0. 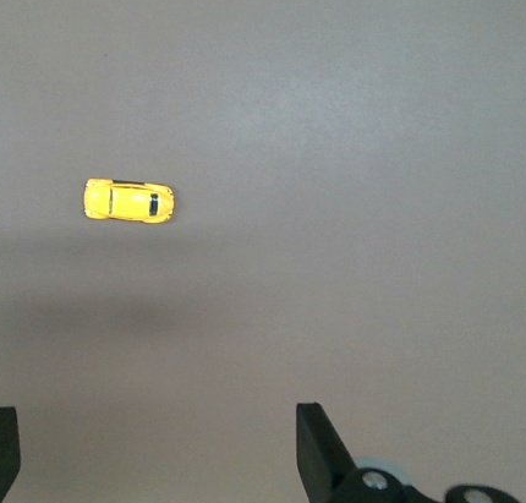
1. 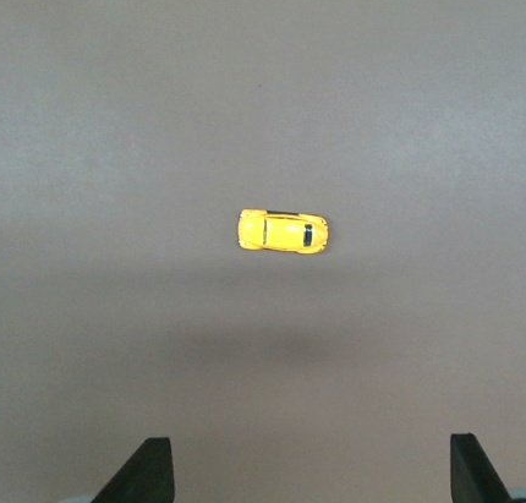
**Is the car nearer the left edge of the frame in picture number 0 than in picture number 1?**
Yes.

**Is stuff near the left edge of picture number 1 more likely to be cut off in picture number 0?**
Yes.

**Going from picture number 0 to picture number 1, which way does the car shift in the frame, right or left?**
Right.

